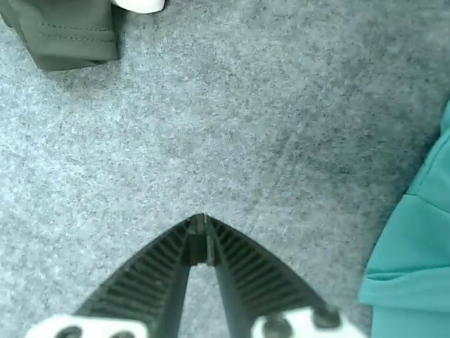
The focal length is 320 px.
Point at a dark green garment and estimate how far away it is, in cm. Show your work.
Location: (67, 32)
Opposite edges: (18, 35), (115, 35)
Span in pixels = 115 − 18 = 97 px
Physical span ≈ 5.6 cm
Distance = focal length × physical span / span in pixels = 320 × 5.6 / 97 = 18.5 cm
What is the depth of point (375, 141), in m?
0.203
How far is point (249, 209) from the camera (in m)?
0.214
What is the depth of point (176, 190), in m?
0.216
